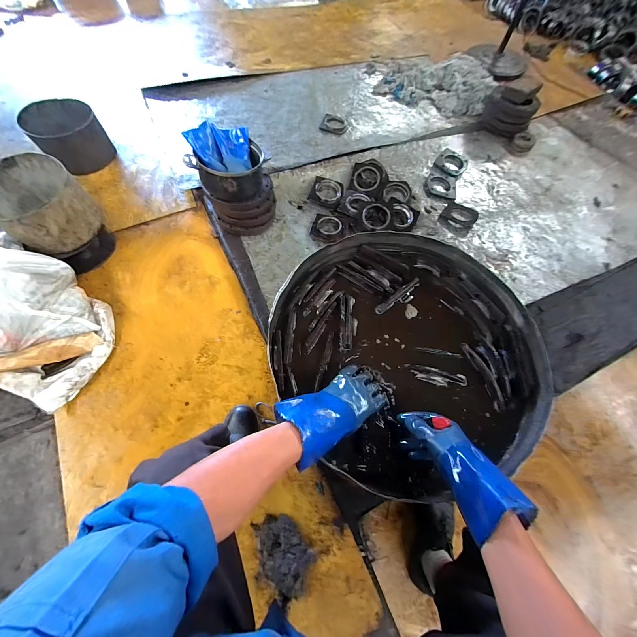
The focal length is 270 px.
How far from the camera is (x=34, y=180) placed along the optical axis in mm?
973

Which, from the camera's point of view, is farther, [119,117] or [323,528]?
[119,117]

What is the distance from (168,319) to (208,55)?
1.86 metres

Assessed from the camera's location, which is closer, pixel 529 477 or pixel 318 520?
pixel 318 520

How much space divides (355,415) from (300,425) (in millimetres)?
109

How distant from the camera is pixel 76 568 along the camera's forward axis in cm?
19.0

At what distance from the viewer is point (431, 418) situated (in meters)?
0.49

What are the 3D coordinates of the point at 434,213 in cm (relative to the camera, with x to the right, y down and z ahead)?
(55.0, -49.7, 129.3)

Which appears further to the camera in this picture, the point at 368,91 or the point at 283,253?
the point at 368,91

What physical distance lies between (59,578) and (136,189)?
1.48 metres

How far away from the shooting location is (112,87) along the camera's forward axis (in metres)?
1.56

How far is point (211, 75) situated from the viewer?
66.16 inches

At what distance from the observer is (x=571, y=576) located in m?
0.74

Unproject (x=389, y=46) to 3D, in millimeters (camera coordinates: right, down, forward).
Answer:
(497, -1894, 1909)

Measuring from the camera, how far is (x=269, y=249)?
113.5 cm

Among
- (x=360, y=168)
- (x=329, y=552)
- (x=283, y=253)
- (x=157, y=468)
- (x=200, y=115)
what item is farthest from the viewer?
(x=200, y=115)

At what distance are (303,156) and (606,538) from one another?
71.17 inches

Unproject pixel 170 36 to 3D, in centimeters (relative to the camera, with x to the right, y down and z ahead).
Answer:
(-100.3, -191.4, 185.6)

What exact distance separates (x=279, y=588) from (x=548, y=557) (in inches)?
29.00

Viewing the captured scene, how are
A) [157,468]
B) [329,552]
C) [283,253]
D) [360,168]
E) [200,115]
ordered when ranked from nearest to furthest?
[157,468] → [329,552] → [283,253] → [360,168] → [200,115]

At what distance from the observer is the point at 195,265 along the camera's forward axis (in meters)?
1.11

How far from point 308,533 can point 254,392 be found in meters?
0.43

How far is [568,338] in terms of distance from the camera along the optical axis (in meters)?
1.10
